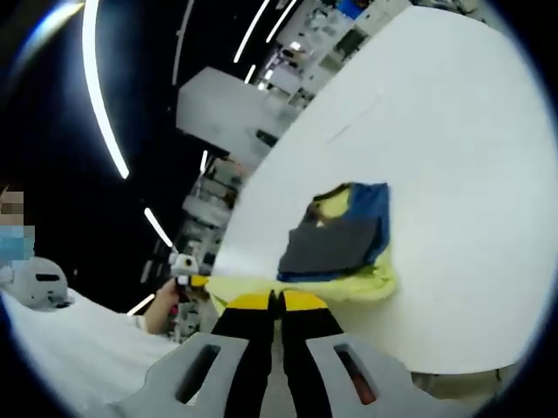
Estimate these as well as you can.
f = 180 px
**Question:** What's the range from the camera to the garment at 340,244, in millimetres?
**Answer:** 316 mm

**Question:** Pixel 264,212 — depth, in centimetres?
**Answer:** 94.9 cm

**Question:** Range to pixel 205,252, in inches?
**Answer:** 206.8 in

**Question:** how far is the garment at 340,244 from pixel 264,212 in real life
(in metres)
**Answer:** 0.659 m

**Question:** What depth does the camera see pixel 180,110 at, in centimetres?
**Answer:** 286.0 cm

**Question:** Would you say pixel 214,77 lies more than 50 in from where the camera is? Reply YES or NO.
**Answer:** YES

